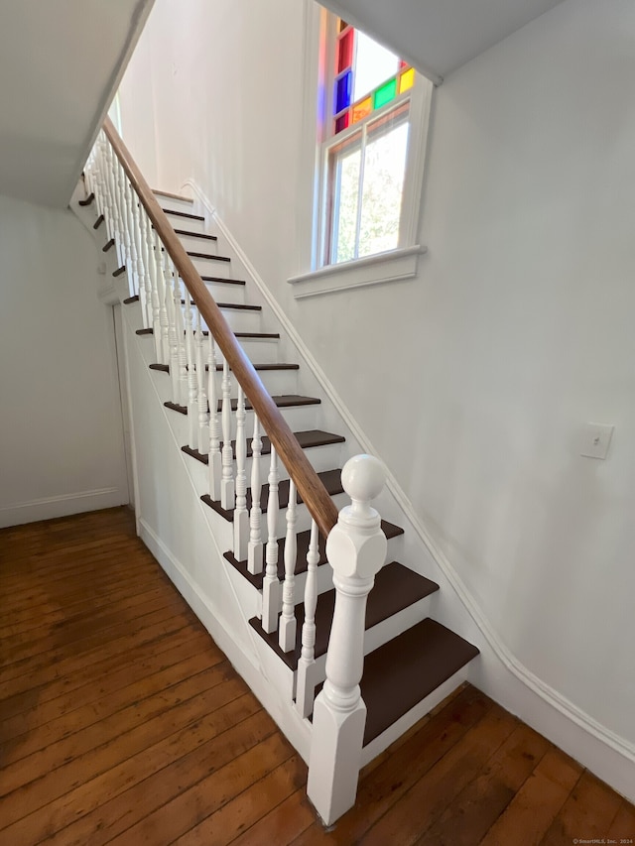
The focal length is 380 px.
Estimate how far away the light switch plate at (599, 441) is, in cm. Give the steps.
Edge pixels: (596, 424), (597, 459)
Physical span: about 11.2 cm
Apparent span = sqrt((597 - 596)^2 + (459 - 424)^2) = 35 px
Distance from the camera = focal length * physical span / apparent span = 380 * 11.2 / 35 = 121.6 cm
